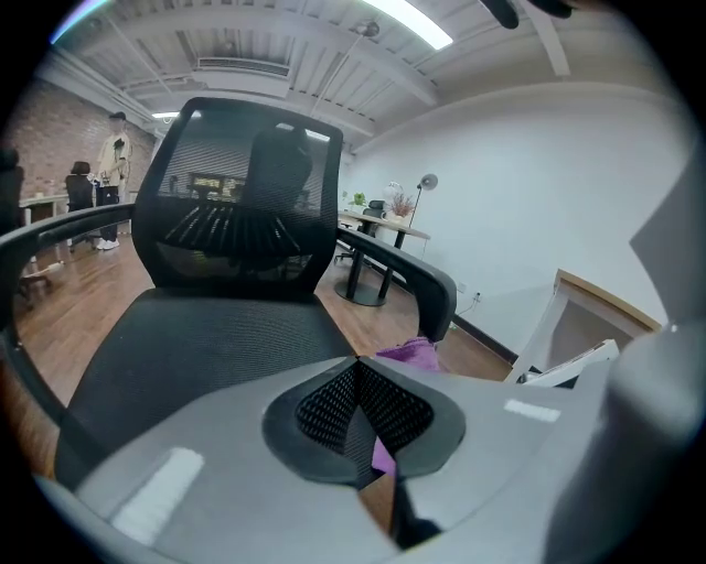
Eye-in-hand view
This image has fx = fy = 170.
Of the pair point (357, 300) and point (349, 252), the one farther out is point (349, 252).
Of the pair point (316, 175) and point (489, 217), the one farther out is point (489, 217).
Of the pair point (384, 317) and point (382, 404), the one farther out is point (384, 317).
The photo places point (448, 140) at a depth of one hundred sixty centimetres.
The distance from point (382, 404) to point (448, 140) is two hundred sixty-five centimetres.
